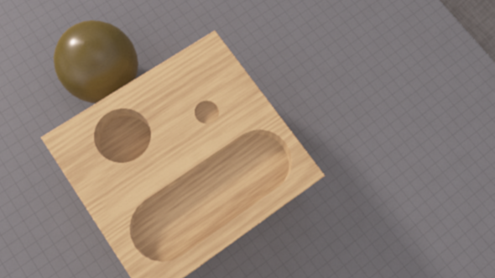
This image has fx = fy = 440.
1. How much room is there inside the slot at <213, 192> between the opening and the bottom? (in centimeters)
1.2 centimeters
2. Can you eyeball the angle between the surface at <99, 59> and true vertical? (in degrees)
65 deg
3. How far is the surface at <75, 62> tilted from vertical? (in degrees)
60 deg
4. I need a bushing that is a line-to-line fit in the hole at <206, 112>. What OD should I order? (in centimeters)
1.8 centimeters
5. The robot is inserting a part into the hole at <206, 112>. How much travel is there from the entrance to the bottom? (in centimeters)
0.5 centimeters
